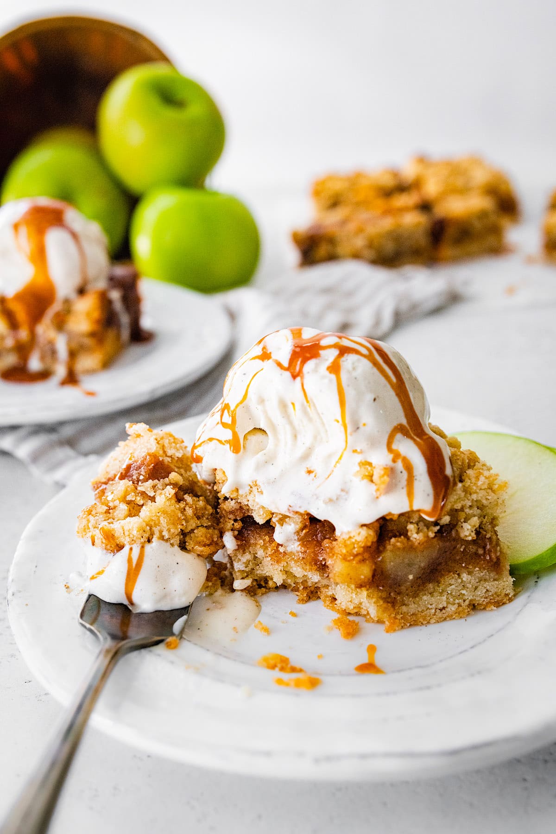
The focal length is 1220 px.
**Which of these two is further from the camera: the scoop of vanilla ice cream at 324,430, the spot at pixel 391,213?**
the spot at pixel 391,213

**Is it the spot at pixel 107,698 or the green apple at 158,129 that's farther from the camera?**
the green apple at 158,129

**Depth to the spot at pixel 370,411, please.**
12.3 in

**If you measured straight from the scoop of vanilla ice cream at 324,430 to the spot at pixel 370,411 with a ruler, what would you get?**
0.5 in

